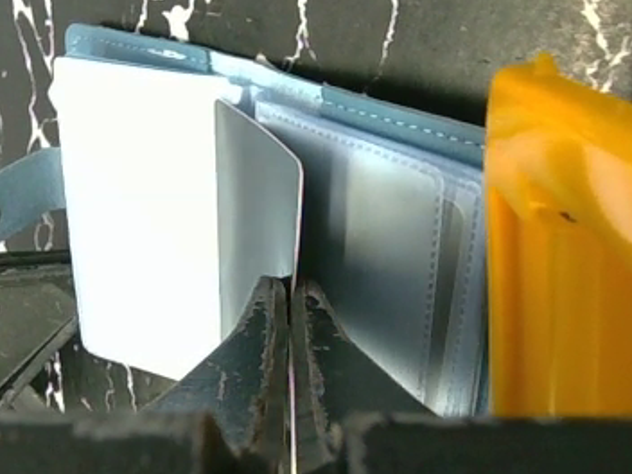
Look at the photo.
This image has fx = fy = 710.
* **the point at 562,42 camera range (centimetres):** 11.6
* **true distance the point at 562,42 to the point at 119,36 (centimetres):** 12.1
* **camera-to-point at 514,146 distance (centimetres):** 8.3
* **Distance (the point at 440,155, the point at 166,167) (centimetres):** 8.0
* **the point at 83,18 distance to camera (centimetres):** 20.4
* **dist the point at 514,146 to the point at 491,266 (centimetres):** 2.4
* **depth of the point at 166,167 (centimetres):** 18.5
* **front-most of the point at 440,155, the point at 491,266:** point at 491,266
